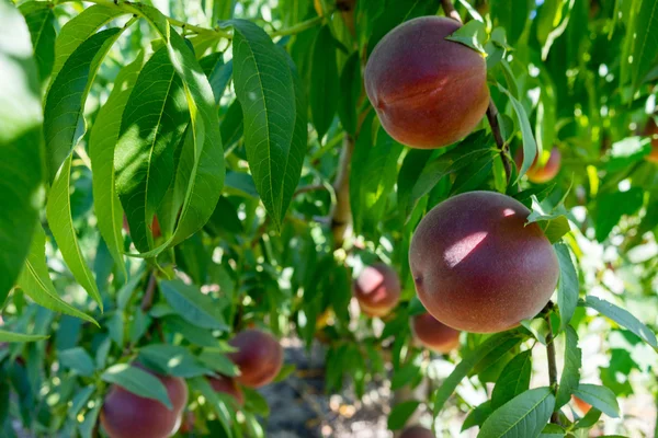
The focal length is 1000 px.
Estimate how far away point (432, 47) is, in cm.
54.5
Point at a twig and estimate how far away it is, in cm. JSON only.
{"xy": [551, 357], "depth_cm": 54.0}
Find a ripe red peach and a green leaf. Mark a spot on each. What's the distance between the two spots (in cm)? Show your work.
Ripe red peach: at (481, 263), depth ~ 50.6 cm
Green leaf: at (106, 161), depth ~ 50.0 cm
Gap in the image plane ~ 19.6 cm
Depth gap = 50.6 - 50.0 = 0.6 cm
Distance = sqrt(gap in the image plane**2 + depth gap**2) = sqrt(19.6**2 + 0.6**2) = 19.6 cm
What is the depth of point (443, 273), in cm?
51.3
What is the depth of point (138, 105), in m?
0.484
